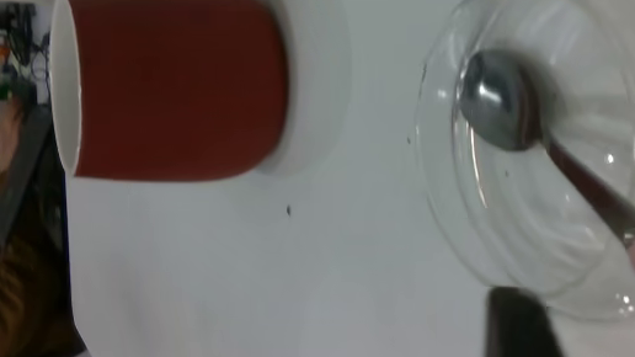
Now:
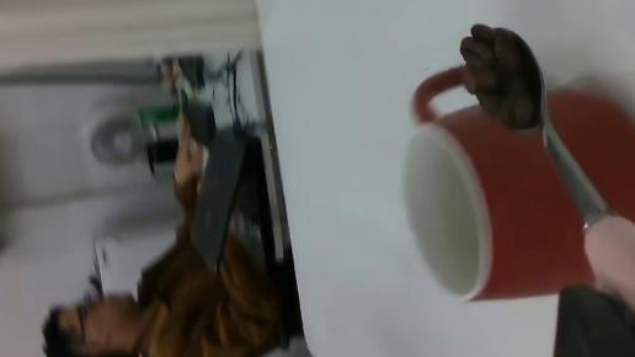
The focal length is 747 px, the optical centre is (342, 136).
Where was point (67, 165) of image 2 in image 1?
out of view
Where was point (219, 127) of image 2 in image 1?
[39, 104]
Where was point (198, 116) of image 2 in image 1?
[23, 94]
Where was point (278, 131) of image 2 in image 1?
hidden
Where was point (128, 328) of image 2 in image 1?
out of view
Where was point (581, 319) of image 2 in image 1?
on the gripper
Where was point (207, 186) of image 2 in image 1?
[13, 165]
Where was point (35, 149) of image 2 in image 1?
out of view
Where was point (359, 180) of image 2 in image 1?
hidden
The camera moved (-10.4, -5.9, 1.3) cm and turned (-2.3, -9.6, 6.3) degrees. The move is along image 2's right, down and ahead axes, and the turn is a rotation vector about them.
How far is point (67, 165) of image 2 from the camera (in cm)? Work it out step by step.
Same point in image 1: out of view, so can't triangulate
Estimated depth ≈ 286.8 cm
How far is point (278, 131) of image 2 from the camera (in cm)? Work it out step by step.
Same point in image 1: hidden, so can't triangulate
Estimated depth ≈ 92.3 cm
